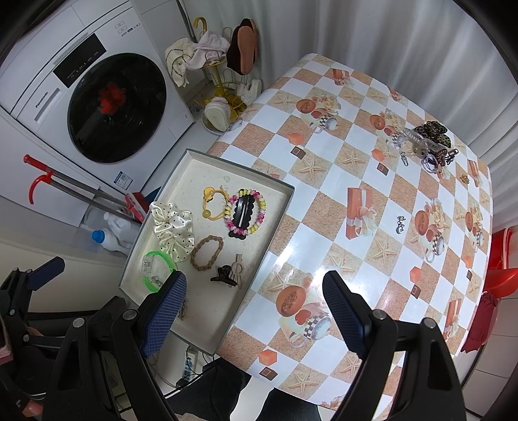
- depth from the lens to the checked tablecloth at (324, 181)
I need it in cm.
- about 33.4cm
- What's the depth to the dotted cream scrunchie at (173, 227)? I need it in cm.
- about 29.2cm
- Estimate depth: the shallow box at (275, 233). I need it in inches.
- about 12.5in
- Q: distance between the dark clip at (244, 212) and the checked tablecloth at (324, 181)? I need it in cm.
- about 15.1cm
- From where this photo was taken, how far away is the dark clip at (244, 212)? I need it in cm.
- about 32.2cm
